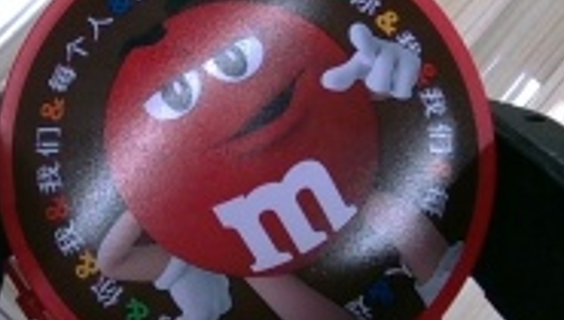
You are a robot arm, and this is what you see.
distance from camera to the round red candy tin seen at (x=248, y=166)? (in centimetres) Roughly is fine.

I'd estimate 8 centimetres.

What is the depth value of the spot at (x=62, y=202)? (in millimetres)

Its depth is about 74 millimetres.

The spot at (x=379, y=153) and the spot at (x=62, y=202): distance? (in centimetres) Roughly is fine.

I'd say 4 centimetres.

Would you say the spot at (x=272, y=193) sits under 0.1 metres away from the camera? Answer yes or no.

Yes

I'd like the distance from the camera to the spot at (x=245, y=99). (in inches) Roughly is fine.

Close to 3 inches.

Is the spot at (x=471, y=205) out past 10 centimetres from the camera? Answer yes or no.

No

